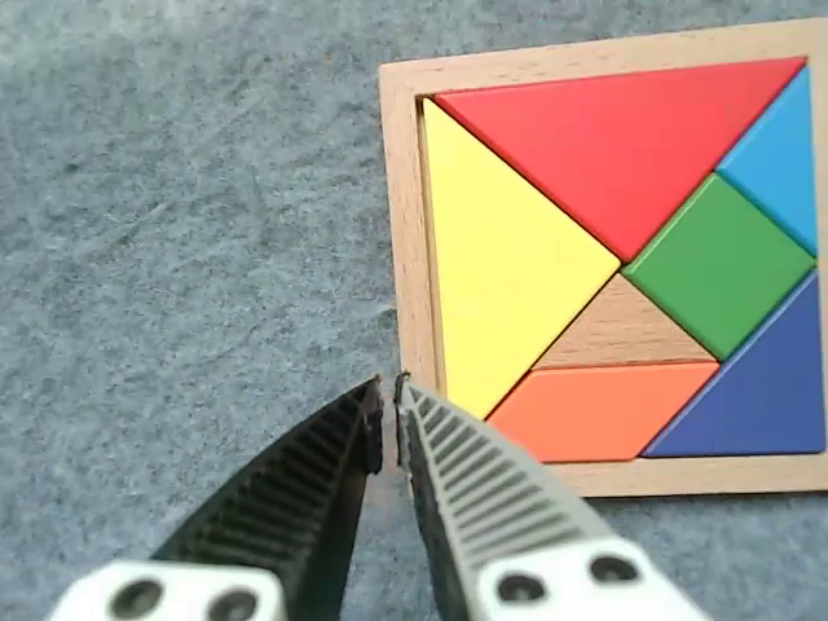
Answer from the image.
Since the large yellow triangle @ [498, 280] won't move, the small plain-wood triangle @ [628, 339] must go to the left in the image to meet it.
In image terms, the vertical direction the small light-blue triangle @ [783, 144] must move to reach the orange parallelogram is down.
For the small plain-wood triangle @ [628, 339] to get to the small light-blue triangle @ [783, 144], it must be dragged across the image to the right.
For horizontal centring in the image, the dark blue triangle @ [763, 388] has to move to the left.
